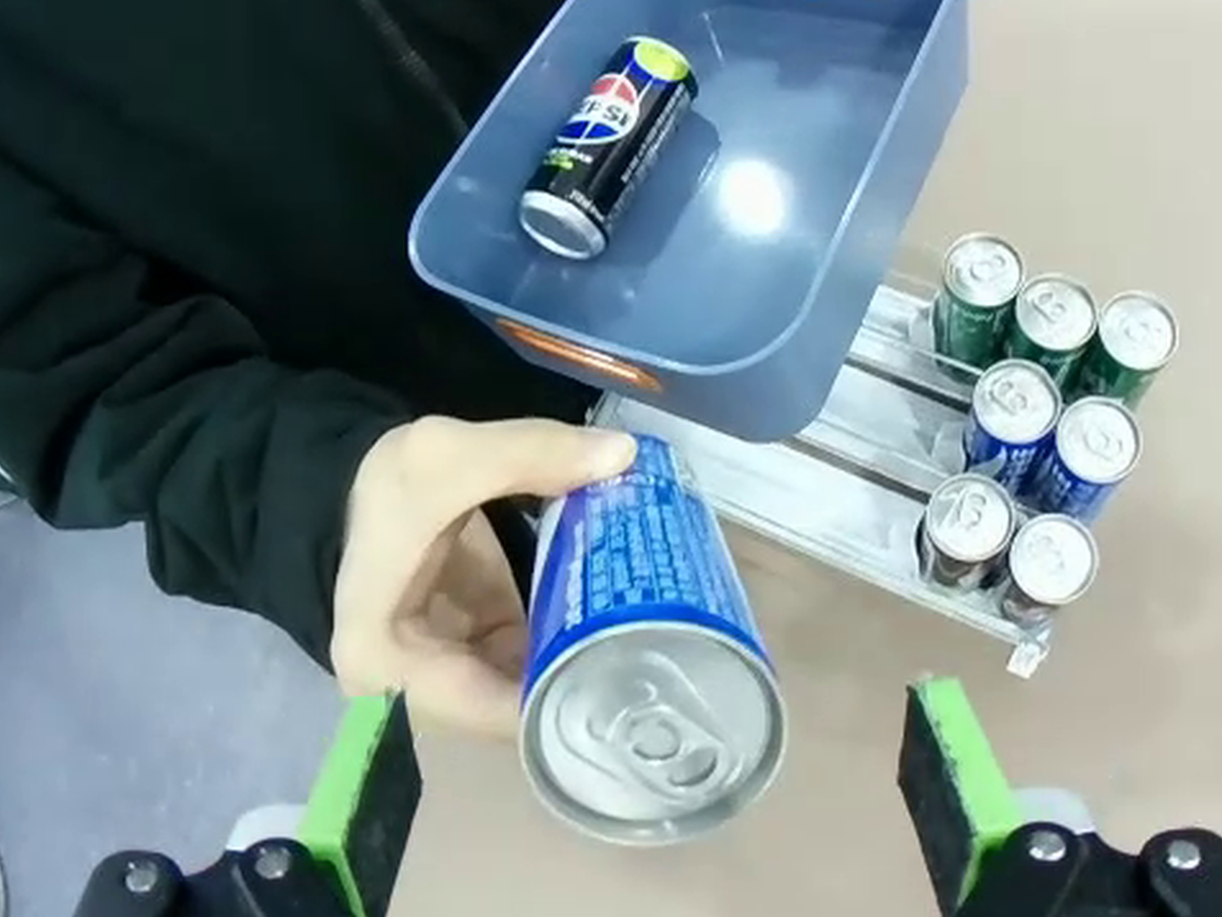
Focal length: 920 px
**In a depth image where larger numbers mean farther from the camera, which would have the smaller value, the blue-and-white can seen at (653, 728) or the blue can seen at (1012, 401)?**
the blue-and-white can

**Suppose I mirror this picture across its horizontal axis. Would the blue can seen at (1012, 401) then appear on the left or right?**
right

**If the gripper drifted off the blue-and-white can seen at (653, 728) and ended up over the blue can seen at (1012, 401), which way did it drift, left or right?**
right

